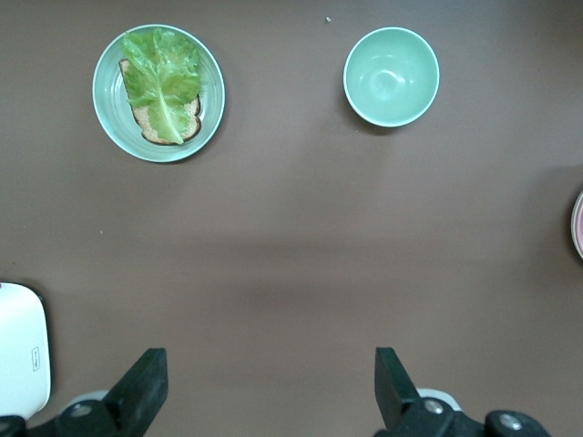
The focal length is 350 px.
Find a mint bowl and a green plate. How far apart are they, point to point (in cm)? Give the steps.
Mint bowl: pixel (392, 76), depth ≈ 52.9 cm
Green plate: pixel (102, 90), depth ≈ 53.2 cm
Offset in the image plane ≈ 43.9 cm
Depth offset = 53.2 - 52.9 = 0.3 cm
Distance = sqrt(offset in the image plane^2 + depth offset^2) = sqrt(43.9^2 + 0.3^2) = 43.9 cm
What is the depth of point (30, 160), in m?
0.565
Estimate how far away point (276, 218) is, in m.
0.571
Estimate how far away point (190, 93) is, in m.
0.526
